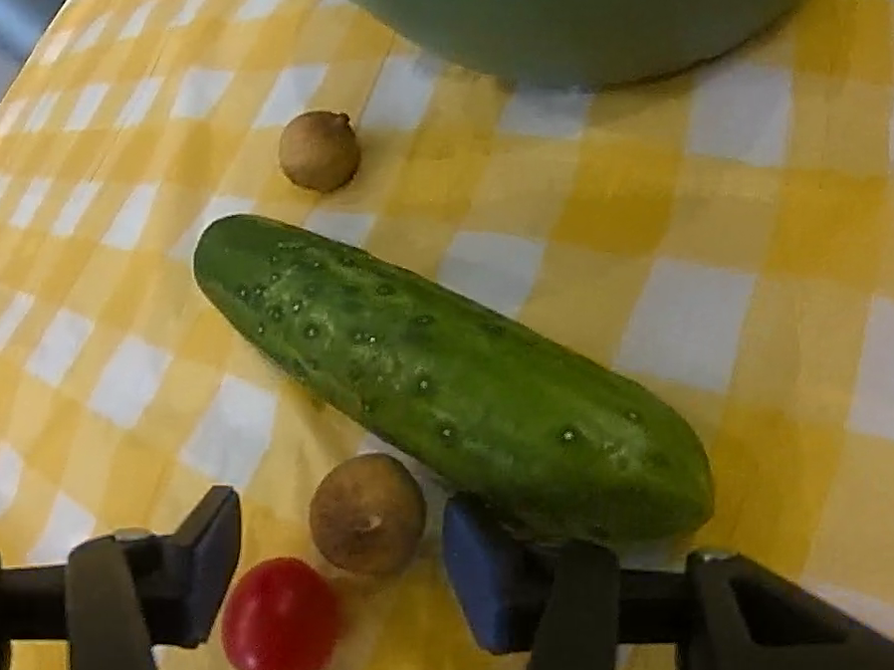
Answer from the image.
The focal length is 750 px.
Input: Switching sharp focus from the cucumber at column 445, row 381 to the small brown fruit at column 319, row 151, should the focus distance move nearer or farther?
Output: farther
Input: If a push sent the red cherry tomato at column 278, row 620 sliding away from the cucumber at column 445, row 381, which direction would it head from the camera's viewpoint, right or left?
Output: left
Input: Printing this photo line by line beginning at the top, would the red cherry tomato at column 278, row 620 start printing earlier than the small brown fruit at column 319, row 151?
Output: no
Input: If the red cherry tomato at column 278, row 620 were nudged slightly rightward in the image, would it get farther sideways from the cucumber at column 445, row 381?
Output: no
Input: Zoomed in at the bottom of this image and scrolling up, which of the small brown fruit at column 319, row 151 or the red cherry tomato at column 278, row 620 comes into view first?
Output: the red cherry tomato
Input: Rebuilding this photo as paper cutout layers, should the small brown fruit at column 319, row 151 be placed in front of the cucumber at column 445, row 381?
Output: no
